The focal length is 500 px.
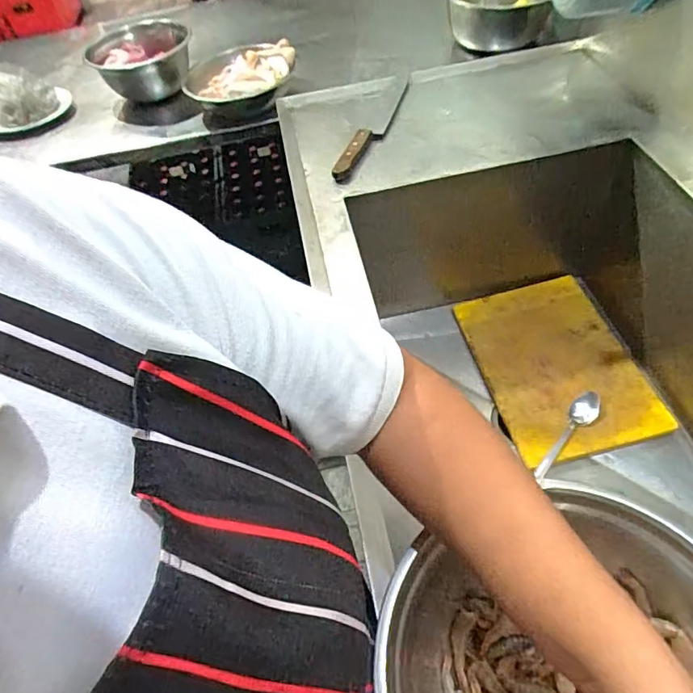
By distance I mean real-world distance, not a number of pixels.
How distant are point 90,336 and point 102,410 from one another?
2.5 centimetres

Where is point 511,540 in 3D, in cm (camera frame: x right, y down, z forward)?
(8.3, 9.8, 25.2)

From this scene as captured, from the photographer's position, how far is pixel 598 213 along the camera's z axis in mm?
927

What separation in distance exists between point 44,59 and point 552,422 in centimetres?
160.8

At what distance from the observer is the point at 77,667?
0.140 meters

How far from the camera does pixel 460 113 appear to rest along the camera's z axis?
3.016 feet

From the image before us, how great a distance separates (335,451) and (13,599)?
0.567 feet

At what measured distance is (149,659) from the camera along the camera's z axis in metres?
0.132

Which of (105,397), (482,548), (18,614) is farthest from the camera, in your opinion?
(482,548)

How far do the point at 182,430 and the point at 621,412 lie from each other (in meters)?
0.814

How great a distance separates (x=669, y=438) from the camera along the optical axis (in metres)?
0.792

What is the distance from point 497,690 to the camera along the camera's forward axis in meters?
0.348

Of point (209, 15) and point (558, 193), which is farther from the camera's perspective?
point (209, 15)

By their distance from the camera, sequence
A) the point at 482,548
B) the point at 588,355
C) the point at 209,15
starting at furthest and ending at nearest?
the point at 209,15 > the point at 588,355 > the point at 482,548

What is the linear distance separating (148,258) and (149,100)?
1155mm

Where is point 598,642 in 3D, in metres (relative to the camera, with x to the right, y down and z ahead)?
(0.111, 0.130, 0.218)

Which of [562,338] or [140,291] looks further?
[562,338]

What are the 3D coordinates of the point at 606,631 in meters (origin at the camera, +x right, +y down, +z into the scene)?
(0.115, 0.126, 0.220)

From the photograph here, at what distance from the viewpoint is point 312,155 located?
32.47 inches

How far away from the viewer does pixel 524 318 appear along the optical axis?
968 mm

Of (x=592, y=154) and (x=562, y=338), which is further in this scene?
(x=562, y=338)

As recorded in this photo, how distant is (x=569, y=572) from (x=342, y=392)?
0.140 meters

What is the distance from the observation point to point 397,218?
2.704 ft
